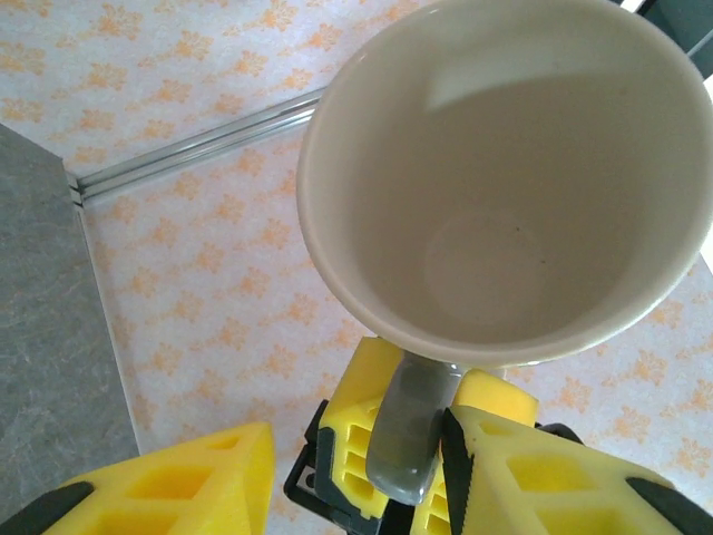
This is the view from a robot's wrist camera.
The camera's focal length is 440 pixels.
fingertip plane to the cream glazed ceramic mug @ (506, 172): 2.4 in
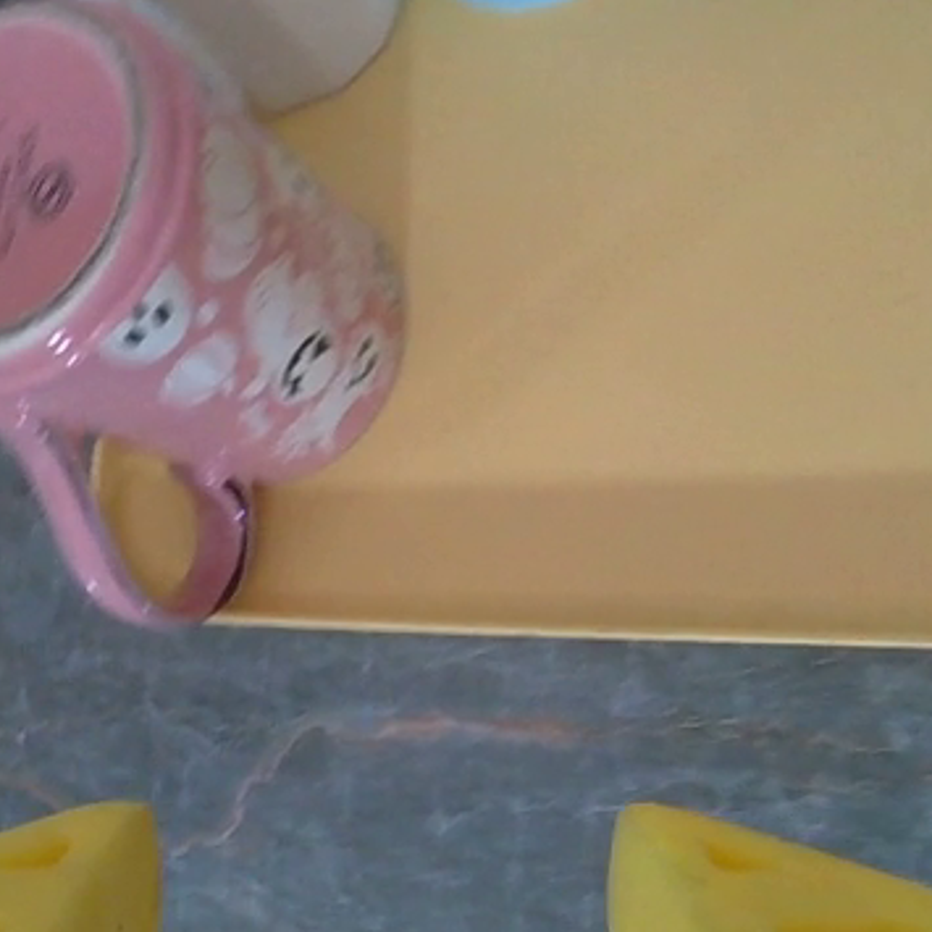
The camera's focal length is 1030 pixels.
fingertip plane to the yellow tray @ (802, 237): 7.3 in
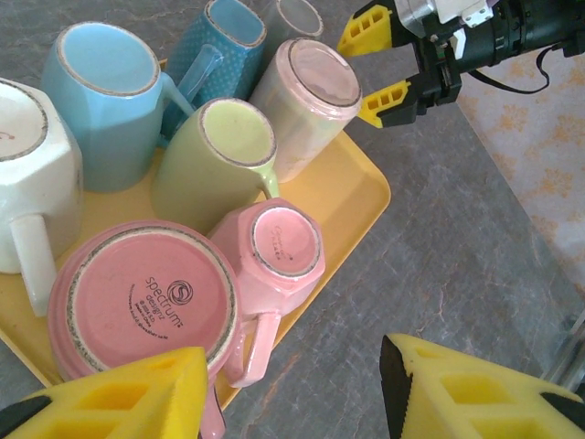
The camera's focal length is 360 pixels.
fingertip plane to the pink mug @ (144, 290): 2.5 in
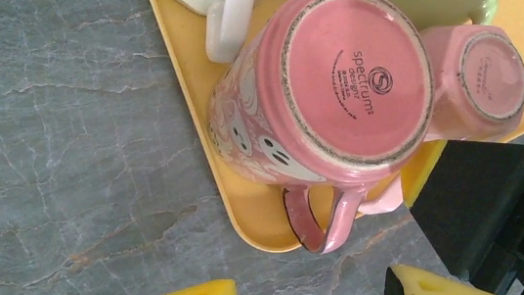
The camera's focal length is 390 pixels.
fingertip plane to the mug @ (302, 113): 2.6 in
